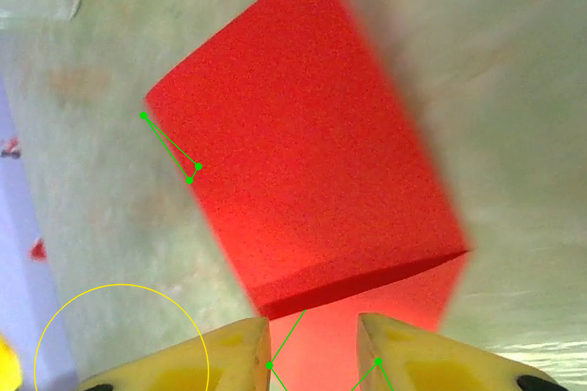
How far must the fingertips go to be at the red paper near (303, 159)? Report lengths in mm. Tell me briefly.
I estimate 71 mm.

